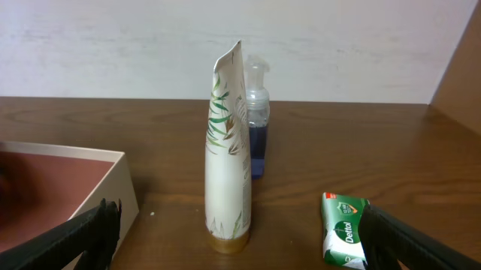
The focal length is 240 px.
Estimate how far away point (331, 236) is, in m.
0.26
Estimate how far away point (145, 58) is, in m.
0.55
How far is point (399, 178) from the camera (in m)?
0.38
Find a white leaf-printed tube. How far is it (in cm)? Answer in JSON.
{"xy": [228, 150], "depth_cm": 19.9}
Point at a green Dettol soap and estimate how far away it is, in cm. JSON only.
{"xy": [343, 207], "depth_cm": 29.0}
